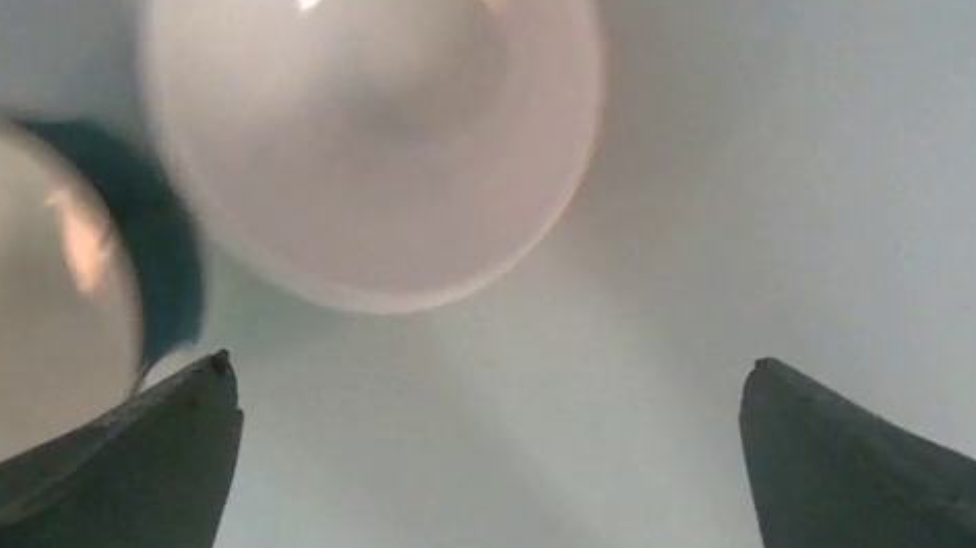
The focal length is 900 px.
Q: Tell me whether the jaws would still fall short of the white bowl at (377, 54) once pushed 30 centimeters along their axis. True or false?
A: False.
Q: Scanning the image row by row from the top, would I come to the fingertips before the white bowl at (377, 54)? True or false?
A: False.
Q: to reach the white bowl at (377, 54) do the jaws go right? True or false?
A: False.
